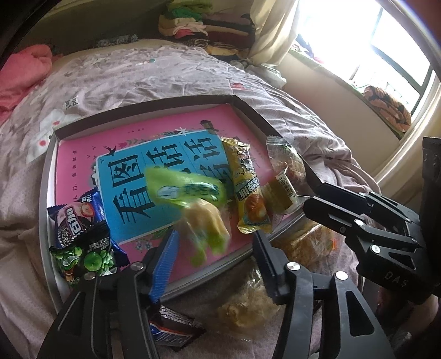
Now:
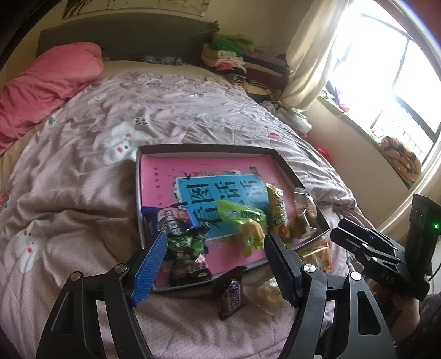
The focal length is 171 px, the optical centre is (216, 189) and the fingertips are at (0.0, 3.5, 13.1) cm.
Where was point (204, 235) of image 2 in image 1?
[100, 242]
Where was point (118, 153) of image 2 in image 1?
[40, 148]
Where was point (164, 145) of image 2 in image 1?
[83, 119]
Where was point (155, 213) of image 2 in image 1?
[57, 215]
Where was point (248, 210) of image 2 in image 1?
[197, 182]
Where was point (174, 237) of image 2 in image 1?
[61, 251]
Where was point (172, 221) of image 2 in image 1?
[74, 222]
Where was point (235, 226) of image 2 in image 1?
[175, 210]
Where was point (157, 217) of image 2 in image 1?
[57, 220]
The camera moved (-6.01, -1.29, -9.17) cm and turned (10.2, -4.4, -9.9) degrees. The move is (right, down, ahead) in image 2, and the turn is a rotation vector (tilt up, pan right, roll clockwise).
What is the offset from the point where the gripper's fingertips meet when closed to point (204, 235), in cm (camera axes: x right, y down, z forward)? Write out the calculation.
In image 1: (100, 242)
Lens distortion: too large to triangulate
Depth by eye ≈ 17.7 cm
Right of the camera ≈ -1.3 cm
Down from the camera ≈ 4.9 cm
Offset = (right, down, depth) - fingertips = (-1.3, 4.9, 17.7) - (0.0, 3.5, 13.1) = (-1.3, 1.4, 4.6) cm
Would closing now pinch that exact spot? no
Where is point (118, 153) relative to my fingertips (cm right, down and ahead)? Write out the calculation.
In image 1: (40, 148)
Lens distortion: too large to triangulate
Depth by eye ≈ 26.3 cm
Right of the camera ≈ -17.6 cm
Down from the camera ≈ -6.3 cm
Offset = (right, down, depth) - fingertips = (-17.6, -6.3, 26.3) - (0.0, 3.5, 13.1) = (-17.6, -9.8, 13.2) cm
Would closing now pinch that exact spot? no
